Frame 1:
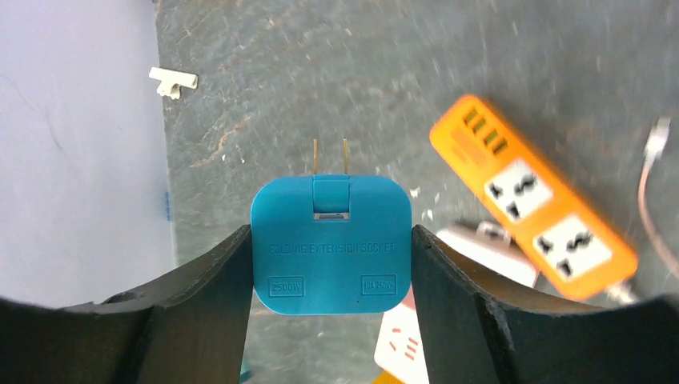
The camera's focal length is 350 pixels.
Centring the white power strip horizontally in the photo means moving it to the left.
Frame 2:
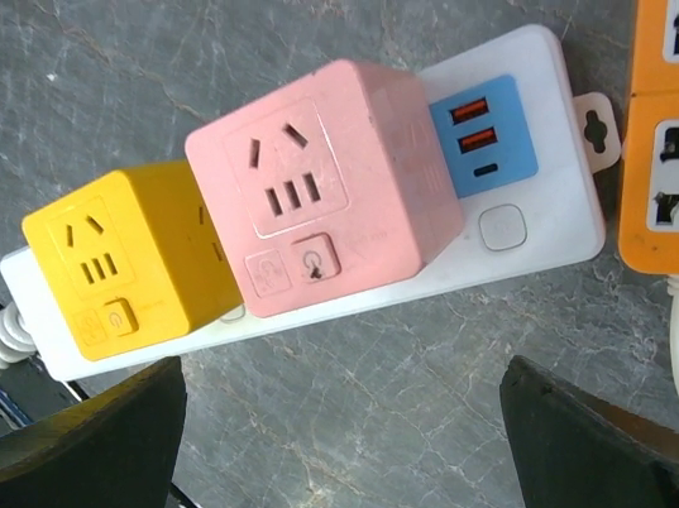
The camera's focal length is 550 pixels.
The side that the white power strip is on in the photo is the right.
